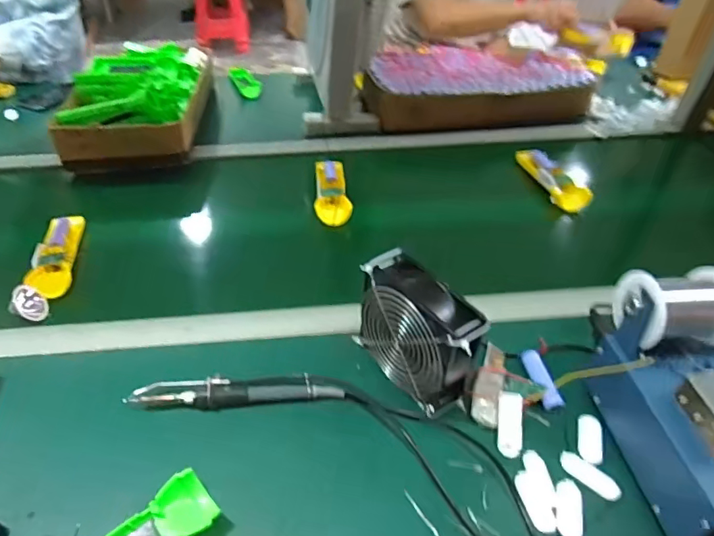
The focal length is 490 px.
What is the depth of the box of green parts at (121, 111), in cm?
93.0
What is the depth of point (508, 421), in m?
0.471
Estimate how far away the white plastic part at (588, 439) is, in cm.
47.2
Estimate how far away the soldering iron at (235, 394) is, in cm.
50.3
